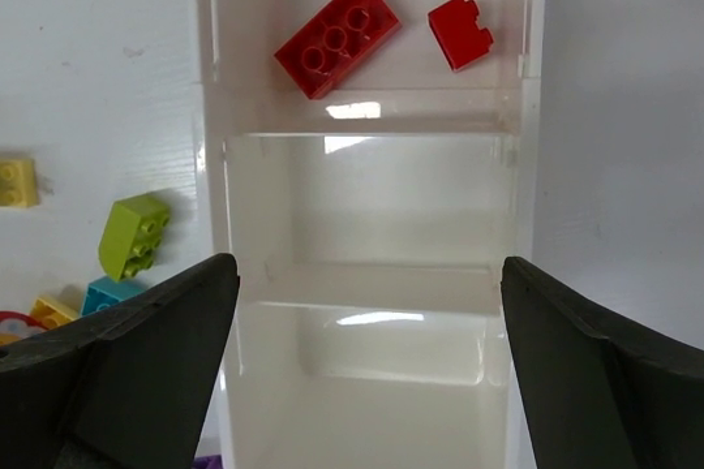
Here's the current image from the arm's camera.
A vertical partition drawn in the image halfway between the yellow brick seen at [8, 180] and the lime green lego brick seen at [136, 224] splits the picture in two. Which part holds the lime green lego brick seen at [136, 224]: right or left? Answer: right
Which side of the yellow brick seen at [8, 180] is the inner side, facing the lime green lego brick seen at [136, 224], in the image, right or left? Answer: right
